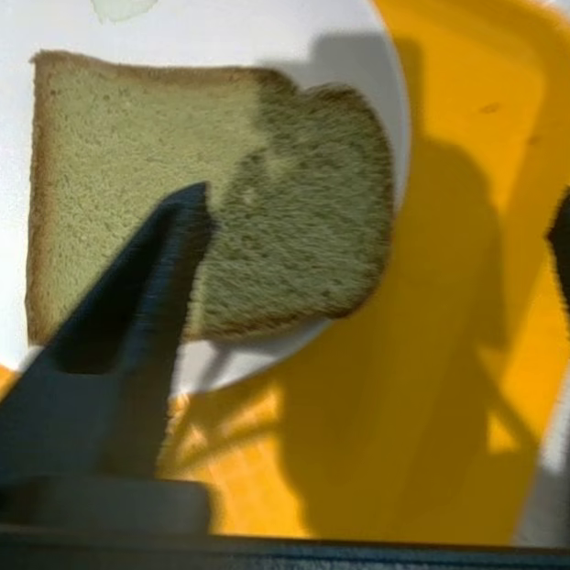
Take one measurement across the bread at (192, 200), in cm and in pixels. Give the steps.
Real size ≈ 12.8 cm
Edges: (31, 196), (391, 207)
Size in pixels = sqrt((391 - 31)^2 + (207 - 196)^2) = 360 px
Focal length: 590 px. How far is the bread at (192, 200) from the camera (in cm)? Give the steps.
Distance = focal length * real size / size in pixels = 590 * 12.8 / 360 = 21.0 cm
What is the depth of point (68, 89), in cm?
20.8
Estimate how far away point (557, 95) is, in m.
0.26
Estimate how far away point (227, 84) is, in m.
0.21
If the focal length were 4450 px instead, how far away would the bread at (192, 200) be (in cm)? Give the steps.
Distance = focal length * real size / size in pixels = 4450 * 12.8 / 360 = 158.2 cm
